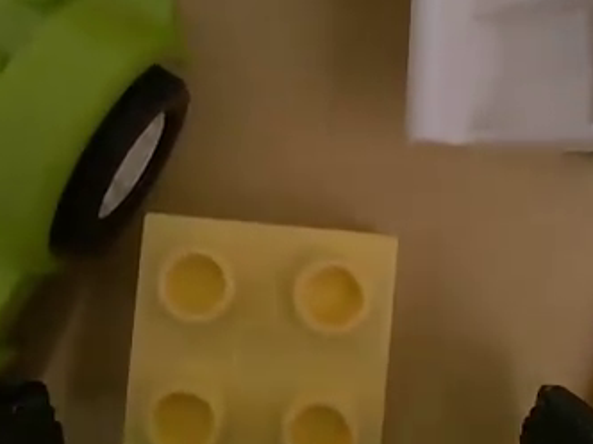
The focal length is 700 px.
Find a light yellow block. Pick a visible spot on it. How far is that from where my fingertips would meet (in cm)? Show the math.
Where the fingertips would meet: at (288, 423), depth ≈ 9.5 cm
Light yellow block: at (259, 355), depth ≈ 8.5 cm
Ahead = object depth − fingertip depth = 8.5 − 9.5 = -1.0 cm
Right of the fingertips ≈ -0.4 cm
Down from the fingertips ≈ -1.2 cm
Distance = √(ahead² + right² + down²) = √((-1.0)² + (-0.4)² + (-1.2)²) = 1.6 cm
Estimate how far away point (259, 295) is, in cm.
8.6
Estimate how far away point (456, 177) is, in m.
0.106
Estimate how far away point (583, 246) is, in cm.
10.5
